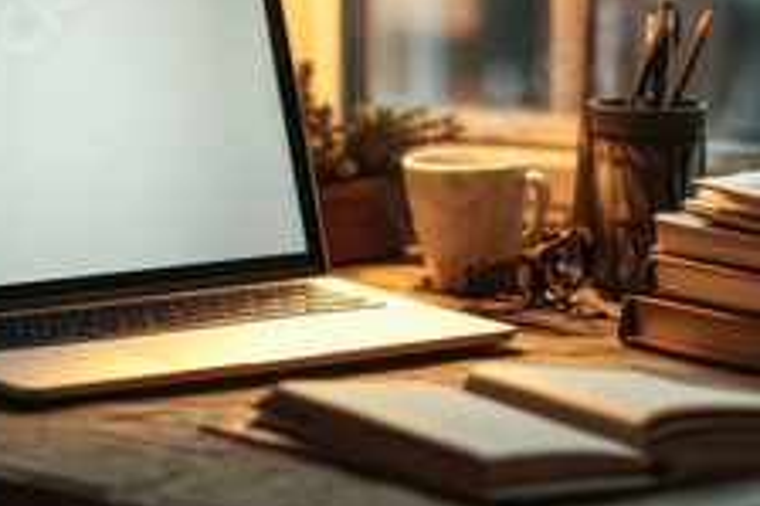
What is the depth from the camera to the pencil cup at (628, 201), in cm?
220.0
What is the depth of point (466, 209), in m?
2.210
